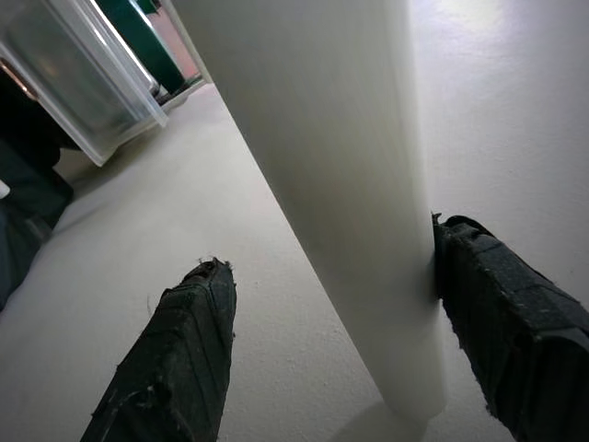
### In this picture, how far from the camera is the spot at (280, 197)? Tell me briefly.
Approximately 7.4 cm.

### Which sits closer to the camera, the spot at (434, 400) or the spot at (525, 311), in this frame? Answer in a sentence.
Pretty sure it's the spot at (525, 311).

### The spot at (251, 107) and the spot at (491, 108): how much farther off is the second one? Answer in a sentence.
My estimate is 18.5 cm.

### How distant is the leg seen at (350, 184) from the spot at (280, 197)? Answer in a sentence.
They're about 1.5 cm apart.

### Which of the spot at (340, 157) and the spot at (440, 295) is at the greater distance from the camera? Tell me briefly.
The spot at (440, 295), by depth.

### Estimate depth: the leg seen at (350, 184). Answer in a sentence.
That's 6.6 cm.

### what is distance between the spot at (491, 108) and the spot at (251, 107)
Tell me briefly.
About 23.8 cm.

